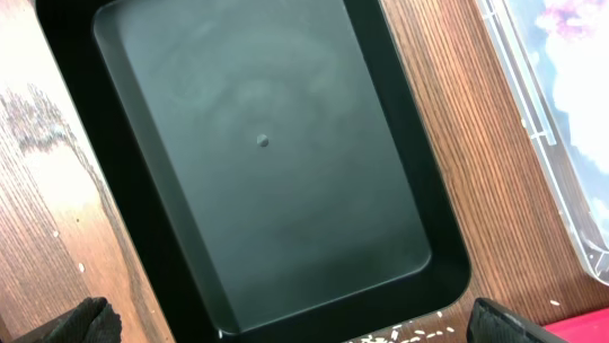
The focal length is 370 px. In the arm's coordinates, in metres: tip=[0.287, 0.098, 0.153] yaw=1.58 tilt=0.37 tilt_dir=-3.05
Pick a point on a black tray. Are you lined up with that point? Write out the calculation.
Black tray: at (237, 81)
Where the gripper would land: (299, 216)
Offset right in the image ≈ -0.043 m
Offset up in the image ≈ 0.093 m
Image right, in the arm's axes = (cos(yaw), sin(yaw)) = (cos(1.58), sin(1.58)) = (-0.009, 1.000)
Image up, in the arm's axes = (-sin(yaw), cos(yaw)) = (-1.000, -0.009)
Move = offset right * image right + offset up * image up = -0.043 * (-0.009, 1.000) + 0.093 * (-1.000, -0.009) = (-0.093, -0.044) m
Goal = tip + move = (0.287, 0.098) + (-0.093, -0.044) = (0.194, 0.054) m
Distance to move = sqrt((-0.093)^2 + (-0.044)^2) = 0.103 m
Lined up (within 0.02 m)? 0.103 >= 0.02, so no
